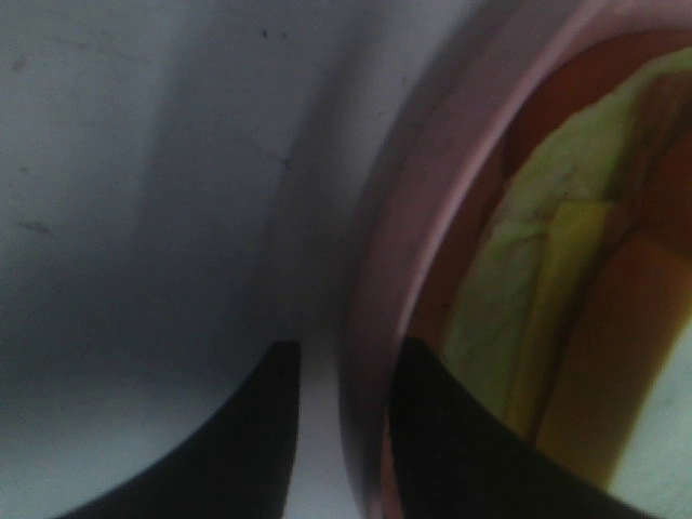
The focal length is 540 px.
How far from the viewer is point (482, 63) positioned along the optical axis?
0.118 metres

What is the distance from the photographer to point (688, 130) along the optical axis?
0.333 ft

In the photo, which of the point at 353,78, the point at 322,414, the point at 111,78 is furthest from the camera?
the point at 322,414

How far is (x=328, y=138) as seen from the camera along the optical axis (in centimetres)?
11.2

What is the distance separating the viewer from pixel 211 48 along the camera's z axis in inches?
3.69

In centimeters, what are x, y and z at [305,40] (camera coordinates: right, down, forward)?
(-0.7, -3.7, 10.2)

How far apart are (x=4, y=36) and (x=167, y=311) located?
0.179ft

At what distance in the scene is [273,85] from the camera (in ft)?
0.334

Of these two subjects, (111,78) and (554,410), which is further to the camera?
(554,410)

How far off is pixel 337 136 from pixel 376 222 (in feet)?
0.074

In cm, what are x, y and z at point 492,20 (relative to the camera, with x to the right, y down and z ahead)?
(3.2, -4.8, 11.9)

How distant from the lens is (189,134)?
9.7 centimetres

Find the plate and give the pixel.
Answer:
[378,270]

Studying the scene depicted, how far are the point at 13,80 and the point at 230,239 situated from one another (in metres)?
0.045

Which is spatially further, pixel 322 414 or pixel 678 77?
pixel 322 414

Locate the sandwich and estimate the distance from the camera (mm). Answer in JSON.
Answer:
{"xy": [519, 292], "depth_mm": 111}

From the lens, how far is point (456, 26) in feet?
0.384

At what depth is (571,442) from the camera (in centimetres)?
11.4
